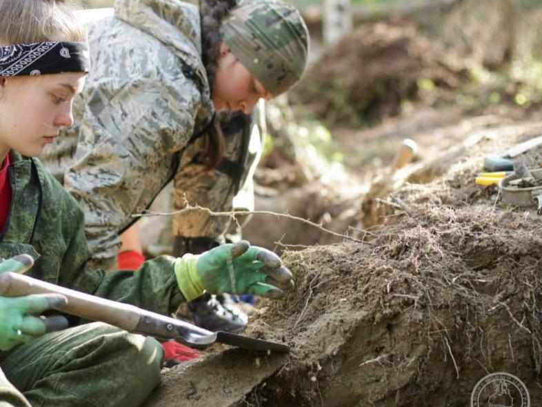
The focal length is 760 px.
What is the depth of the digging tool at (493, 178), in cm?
318.8
